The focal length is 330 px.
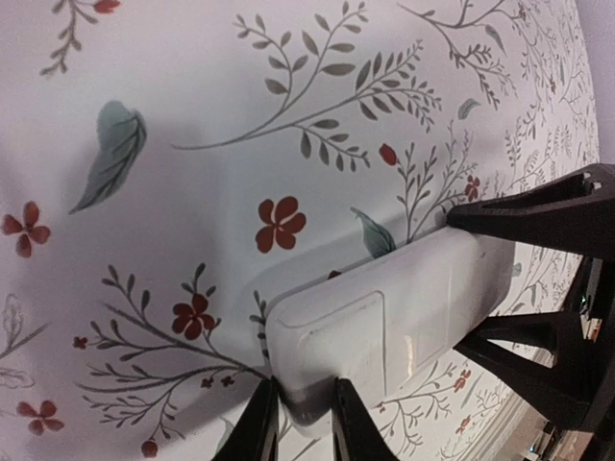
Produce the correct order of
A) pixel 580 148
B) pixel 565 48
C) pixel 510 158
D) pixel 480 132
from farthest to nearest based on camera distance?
pixel 580 148
pixel 565 48
pixel 510 158
pixel 480 132

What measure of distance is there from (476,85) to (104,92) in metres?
0.16

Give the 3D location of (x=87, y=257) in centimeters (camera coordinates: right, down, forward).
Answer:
(-5.2, 0.8, 6.7)

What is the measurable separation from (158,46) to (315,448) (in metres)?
0.15

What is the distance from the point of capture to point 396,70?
109 mm

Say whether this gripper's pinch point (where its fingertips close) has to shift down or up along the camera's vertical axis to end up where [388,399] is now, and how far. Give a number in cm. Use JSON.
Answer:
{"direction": "down", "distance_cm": 3.0}

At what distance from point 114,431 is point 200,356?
1.51 inches

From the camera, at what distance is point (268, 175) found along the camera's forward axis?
89mm

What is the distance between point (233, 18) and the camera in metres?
0.08

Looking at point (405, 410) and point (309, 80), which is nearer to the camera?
point (309, 80)

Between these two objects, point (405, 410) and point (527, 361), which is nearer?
point (527, 361)

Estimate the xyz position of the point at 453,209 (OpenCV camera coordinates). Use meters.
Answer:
(0.061, -0.006, 0.126)

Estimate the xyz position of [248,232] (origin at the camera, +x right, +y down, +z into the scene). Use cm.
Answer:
(-1.5, 0.2, 8.9)

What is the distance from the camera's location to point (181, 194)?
0.08m

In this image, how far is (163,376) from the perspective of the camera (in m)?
0.08

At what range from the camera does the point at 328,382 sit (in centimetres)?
9.0

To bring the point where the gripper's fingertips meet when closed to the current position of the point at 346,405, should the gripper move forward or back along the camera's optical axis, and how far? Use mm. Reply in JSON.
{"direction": "back", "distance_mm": 18}

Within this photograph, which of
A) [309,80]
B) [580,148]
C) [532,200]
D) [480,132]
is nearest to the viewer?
[309,80]

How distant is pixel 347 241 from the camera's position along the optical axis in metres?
0.11

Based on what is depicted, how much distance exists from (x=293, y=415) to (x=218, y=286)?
47 mm

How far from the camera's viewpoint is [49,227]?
0.200ft

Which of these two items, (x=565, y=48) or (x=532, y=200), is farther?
(x=565, y=48)

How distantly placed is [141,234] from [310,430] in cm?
7.9

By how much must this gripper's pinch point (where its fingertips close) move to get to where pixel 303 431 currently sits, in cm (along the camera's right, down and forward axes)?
(-0.1, 1.5, 0.1)

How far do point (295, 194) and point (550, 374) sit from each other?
12.7 cm

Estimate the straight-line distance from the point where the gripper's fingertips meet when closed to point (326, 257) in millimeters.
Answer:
44

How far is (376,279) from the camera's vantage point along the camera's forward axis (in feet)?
0.32
